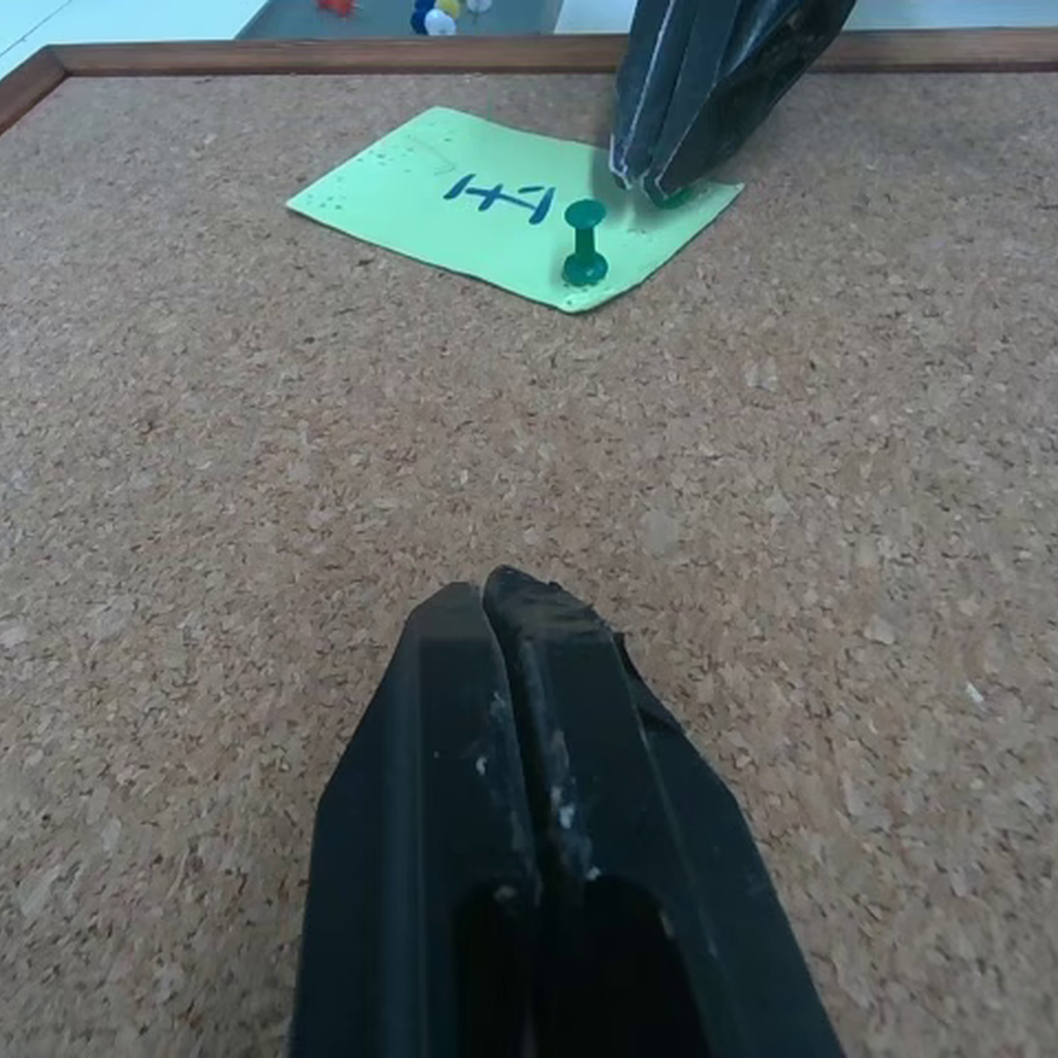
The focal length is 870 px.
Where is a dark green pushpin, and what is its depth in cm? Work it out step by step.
Location: (585, 265)
Opposite edges: (585, 199), (585, 285)
Size in pixels = 285 - 199 = 86 px
True size ~ 1.4 cm
Distance from the camera = focal length * true size / size in pixels = 870 * 1.4 / 86 = 14.2 cm
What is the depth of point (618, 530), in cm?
11.5
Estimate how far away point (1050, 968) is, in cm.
7.7
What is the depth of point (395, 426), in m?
0.13
